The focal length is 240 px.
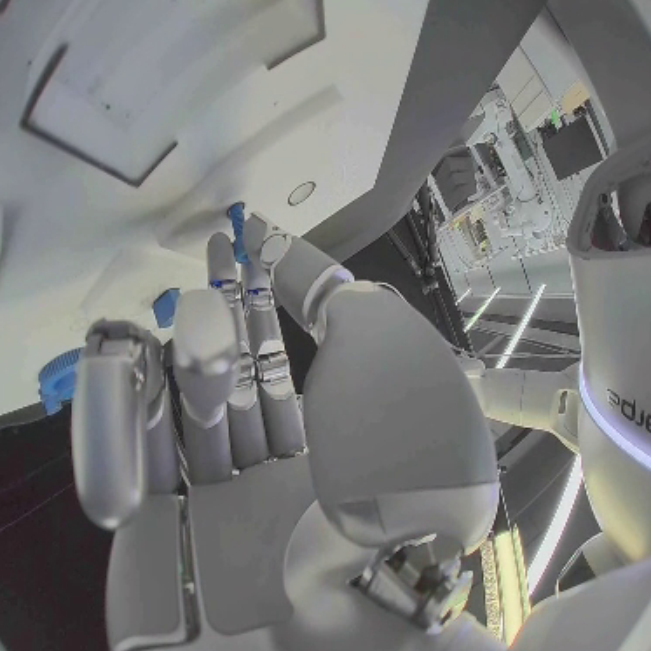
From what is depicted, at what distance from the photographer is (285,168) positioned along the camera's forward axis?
12.5 centimetres

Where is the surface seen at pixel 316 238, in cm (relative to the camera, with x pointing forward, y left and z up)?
(31.0, 1.1, 9.4)

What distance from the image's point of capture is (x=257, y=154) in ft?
0.330

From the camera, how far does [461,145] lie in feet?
5.426

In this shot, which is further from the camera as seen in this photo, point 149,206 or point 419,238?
point 419,238

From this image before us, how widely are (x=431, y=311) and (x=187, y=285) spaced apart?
724mm

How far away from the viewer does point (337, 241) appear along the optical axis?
0.411 m

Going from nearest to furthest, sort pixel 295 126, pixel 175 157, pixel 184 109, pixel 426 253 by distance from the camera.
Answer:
1. pixel 184 109
2. pixel 175 157
3. pixel 295 126
4. pixel 426 253

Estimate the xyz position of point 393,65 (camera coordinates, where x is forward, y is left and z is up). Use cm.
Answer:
(9.2, -3.8, 11.0)

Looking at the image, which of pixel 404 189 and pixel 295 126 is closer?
pixel 295 126

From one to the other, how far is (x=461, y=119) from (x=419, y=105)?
11.2 centimetres

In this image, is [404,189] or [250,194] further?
[404,189]

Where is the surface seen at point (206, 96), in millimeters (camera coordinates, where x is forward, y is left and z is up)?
(46, 31, 48)

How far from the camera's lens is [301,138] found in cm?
11.0

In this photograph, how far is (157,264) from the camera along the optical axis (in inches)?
4.70

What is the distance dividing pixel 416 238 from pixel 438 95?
657 mm

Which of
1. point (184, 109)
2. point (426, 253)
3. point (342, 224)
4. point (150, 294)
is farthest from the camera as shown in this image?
point (426, 253)

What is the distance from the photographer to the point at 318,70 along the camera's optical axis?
7.6cm

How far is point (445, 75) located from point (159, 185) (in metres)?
0.189

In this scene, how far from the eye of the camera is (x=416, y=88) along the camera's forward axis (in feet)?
0.397

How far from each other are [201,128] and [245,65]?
0.113 ft

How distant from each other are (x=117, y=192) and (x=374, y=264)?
71.1 cm

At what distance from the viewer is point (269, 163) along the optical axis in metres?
0.112
